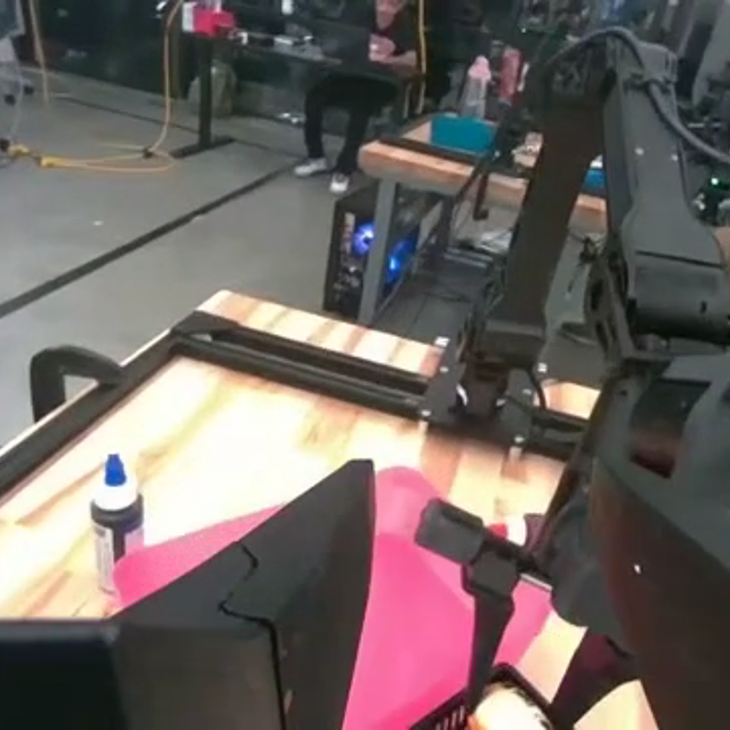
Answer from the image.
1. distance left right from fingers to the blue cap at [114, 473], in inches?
9.2 inches left
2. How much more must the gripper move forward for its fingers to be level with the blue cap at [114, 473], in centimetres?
30.6 centimetres
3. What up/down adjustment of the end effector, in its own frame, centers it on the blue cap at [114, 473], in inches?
6.6 inches down
